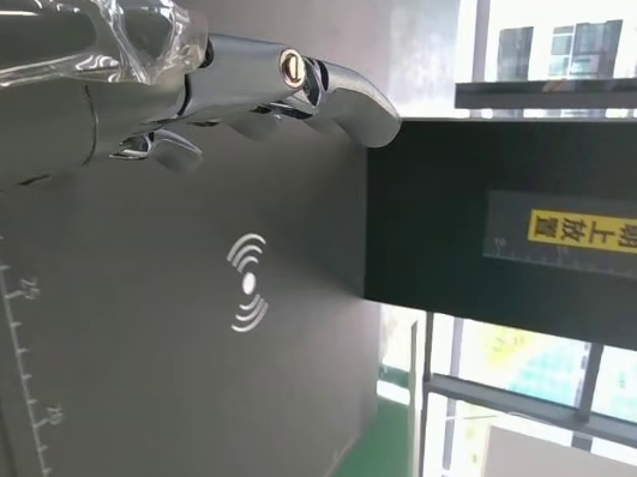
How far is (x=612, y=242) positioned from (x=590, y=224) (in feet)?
0.055

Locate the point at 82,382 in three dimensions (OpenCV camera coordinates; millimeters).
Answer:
(-91, 56, 188)

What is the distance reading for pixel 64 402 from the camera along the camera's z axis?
18.1 cm

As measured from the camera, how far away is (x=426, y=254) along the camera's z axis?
0.408 metres

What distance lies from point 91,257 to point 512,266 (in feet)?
0.972

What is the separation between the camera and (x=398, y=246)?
41.6cm

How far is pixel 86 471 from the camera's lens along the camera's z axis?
19.4 cm

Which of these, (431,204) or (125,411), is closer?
(125,411)

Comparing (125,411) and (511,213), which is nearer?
(125,411)

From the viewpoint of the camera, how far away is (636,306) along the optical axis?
13.83 inches

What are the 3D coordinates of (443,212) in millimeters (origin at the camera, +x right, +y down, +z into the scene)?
(91, -19, 395)

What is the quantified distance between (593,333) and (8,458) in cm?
35.7

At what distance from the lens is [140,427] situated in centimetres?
22.2

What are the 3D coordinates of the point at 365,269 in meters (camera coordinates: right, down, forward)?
(0.037, 0.026, 0.434)

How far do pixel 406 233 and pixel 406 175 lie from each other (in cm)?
4.5

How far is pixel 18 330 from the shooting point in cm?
16.1

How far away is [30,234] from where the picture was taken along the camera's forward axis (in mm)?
163

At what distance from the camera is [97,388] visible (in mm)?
196

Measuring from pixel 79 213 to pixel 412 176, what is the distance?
0.890 feet

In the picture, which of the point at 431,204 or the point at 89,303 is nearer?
the point at 89,303

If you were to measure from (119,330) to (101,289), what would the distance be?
21 mm
